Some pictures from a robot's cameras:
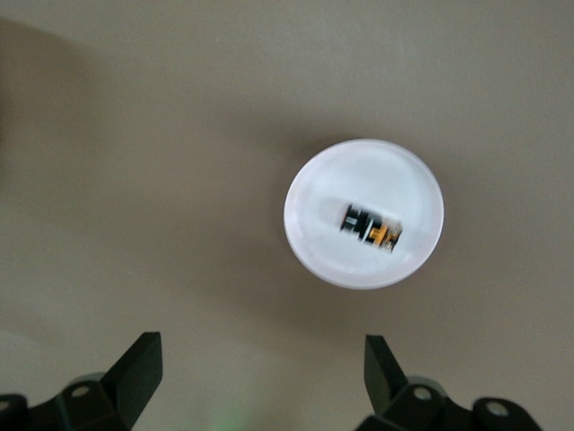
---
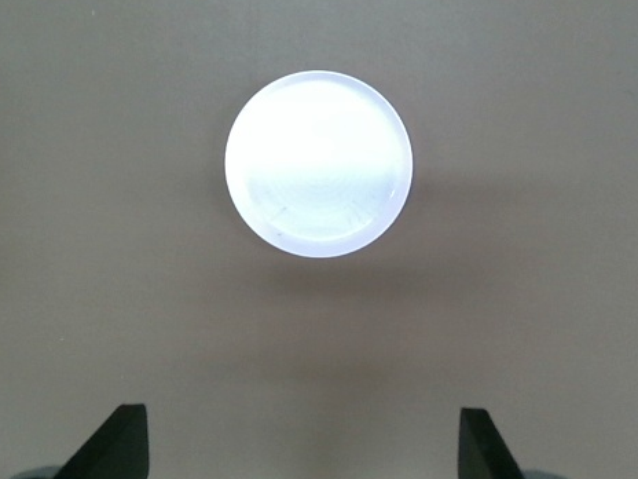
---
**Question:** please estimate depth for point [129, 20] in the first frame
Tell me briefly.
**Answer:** About 396 millimeters.

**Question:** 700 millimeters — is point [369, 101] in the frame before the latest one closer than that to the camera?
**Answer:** yes

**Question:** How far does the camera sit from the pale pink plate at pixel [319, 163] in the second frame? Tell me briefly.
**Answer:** Around 536 millimeters.

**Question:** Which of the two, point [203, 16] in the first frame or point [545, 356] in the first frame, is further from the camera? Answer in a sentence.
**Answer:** It would be point [545, 356] in the first frame.

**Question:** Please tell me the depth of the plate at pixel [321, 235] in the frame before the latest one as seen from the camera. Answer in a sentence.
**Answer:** The plate at pixel [321, 235] in the frame before the latest one sits about 439 millimeters away.

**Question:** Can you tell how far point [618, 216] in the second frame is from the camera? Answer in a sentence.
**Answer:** The depth is 542 millimeters.

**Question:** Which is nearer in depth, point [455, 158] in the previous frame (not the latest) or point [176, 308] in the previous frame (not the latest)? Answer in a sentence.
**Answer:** I'd say point [455, 158] in the previous frame (not the latest).

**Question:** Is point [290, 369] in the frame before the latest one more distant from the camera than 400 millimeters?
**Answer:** yes

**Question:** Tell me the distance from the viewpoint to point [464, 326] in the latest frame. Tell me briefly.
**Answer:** About 580 millimeters from the camera.

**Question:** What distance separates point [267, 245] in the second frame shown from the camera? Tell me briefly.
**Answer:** Approximately 567 millimeters.

